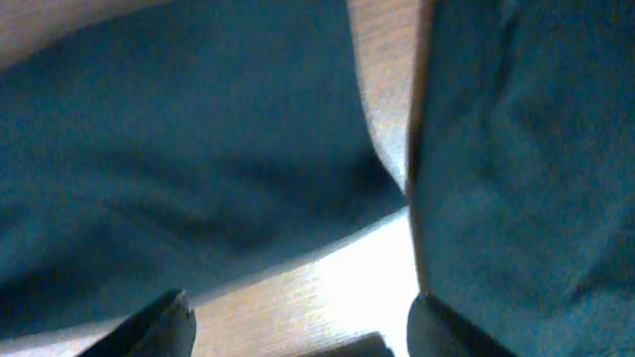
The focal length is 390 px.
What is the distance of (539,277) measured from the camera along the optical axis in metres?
0.218

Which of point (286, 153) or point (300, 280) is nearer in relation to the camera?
point (286, 153)

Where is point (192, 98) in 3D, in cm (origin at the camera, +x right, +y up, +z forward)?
(-5.6, 3.6, 16.8)

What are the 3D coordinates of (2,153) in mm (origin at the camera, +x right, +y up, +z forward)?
(-137, 11, 160)

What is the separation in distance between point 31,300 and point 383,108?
0.194m

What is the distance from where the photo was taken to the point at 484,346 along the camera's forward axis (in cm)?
6.6

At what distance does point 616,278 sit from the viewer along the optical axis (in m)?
0.229

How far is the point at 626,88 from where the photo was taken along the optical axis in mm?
201

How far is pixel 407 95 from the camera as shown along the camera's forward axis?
0.620 feet

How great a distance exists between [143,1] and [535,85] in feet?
0.612

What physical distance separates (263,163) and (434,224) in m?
0.095

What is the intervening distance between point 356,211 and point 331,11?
0.096 metres

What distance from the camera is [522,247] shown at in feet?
0.700

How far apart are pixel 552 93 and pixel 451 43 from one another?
61 millimetres

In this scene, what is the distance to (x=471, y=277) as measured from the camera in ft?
0.698

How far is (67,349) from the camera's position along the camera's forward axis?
7.46 inches

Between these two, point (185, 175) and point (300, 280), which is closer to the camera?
point (185, 175)

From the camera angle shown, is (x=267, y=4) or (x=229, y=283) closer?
(x=267, y=4)

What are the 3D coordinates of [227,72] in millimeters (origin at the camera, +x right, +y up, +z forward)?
(-40, 47, 168)

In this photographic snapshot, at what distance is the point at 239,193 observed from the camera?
18.4 centimetres

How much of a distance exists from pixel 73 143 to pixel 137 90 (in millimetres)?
37
